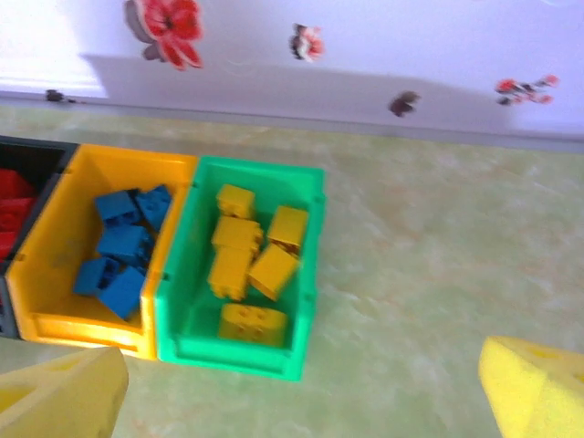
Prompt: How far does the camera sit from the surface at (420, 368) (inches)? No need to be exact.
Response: around 13 inches

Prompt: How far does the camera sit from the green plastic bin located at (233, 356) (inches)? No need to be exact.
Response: around 11 inches

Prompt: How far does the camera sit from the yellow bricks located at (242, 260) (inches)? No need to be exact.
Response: around 13 inches

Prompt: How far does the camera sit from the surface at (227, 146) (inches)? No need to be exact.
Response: around 18 inches

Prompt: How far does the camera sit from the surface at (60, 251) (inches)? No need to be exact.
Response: around 13 inches

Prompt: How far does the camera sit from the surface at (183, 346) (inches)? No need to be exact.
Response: around 11 inches

